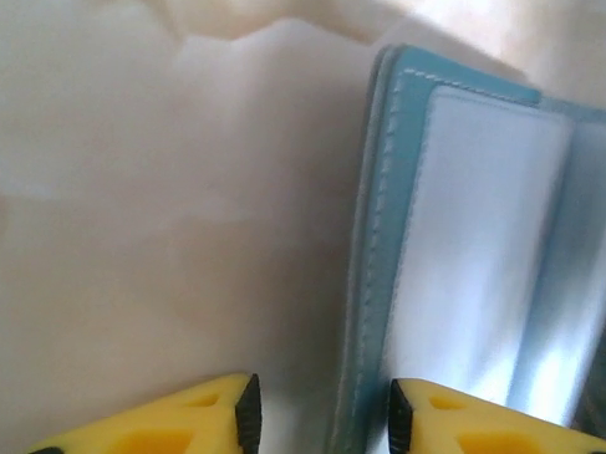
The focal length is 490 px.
Question: Camera distance of the card holder at column 492, row 230 (cm)? Just the number.
Answer: 11

Question: Please tell me the depth of the point at column 565, row 158 as seen from the camera. Use cm. Just the number.
Answer: 12

Question: depth from camera for the point at column 599, row 220
Use cm. Just the number.
Answer: 13

